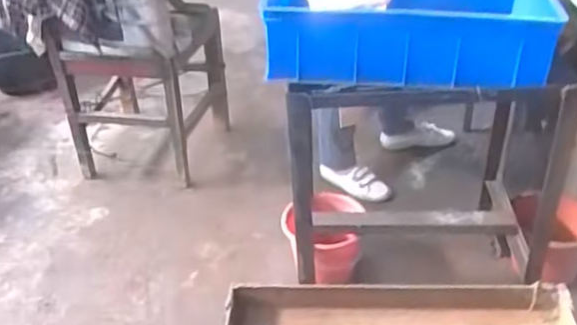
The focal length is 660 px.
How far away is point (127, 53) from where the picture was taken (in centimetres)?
184.7

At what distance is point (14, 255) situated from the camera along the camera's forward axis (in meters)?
1.941

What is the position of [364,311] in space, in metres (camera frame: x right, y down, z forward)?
(0.087, 0.168, 0.750)

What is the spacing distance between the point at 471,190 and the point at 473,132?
35.2 cm

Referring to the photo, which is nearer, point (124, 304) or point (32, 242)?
point (124, 304)

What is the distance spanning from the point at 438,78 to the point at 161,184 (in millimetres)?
1266

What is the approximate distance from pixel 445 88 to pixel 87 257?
121.4 centimetres

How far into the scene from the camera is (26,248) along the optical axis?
194.8 cm

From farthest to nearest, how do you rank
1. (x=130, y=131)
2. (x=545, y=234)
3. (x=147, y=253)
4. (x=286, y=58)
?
(x=130, y=131) > (x=147, y=253) > (x=545, y=234) > (x=286, y=58)

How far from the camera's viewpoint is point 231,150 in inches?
95.44

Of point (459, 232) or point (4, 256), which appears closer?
point (459, 232)

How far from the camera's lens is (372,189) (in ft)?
6.706

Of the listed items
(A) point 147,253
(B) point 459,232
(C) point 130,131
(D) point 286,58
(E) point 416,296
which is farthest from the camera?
(C) point 130,131

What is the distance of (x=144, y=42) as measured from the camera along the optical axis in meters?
1.787

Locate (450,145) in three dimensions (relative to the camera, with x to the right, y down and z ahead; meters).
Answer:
(0.560, -0.059, 2.269)

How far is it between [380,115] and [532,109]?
52.0 centimetres

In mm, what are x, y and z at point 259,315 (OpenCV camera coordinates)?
(-33, 173, 751)

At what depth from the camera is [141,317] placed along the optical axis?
68.36 inches

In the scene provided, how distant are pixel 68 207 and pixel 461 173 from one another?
1.265 meters

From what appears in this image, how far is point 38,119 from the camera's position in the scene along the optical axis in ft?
8.846

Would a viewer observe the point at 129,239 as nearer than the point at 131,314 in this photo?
No

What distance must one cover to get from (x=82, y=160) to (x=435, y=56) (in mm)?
1464

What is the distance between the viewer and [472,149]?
2.136 metres
